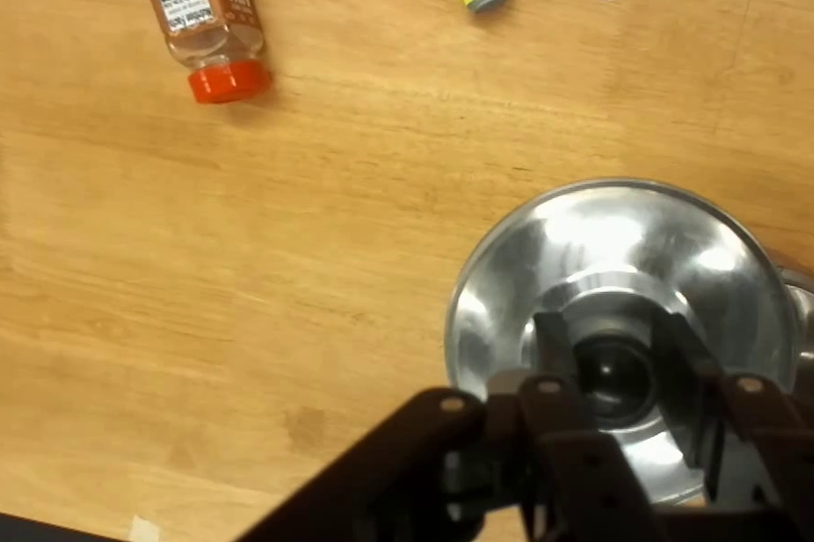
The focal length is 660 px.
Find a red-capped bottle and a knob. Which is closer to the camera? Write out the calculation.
Red-capped bottle: pixel (211, 26), depth ≈ 36.7 cm
Knob: pixel (613, 378), depth ≈ 16.4 cm
Depths: 16.4 < 36.7
Closer: knob
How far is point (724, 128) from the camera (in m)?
0.39
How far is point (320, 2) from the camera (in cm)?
39.9
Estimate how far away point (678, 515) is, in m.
0.10
